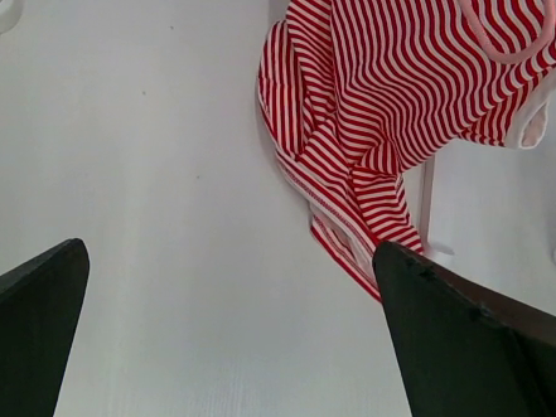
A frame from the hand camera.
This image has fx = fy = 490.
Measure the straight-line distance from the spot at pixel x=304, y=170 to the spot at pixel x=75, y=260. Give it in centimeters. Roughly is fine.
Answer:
38
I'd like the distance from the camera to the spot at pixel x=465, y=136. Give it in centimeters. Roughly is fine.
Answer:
43
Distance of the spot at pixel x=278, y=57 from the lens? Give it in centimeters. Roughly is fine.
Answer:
55
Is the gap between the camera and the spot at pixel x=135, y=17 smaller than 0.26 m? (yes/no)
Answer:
No
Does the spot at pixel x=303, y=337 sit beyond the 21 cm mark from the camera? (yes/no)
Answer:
Yes
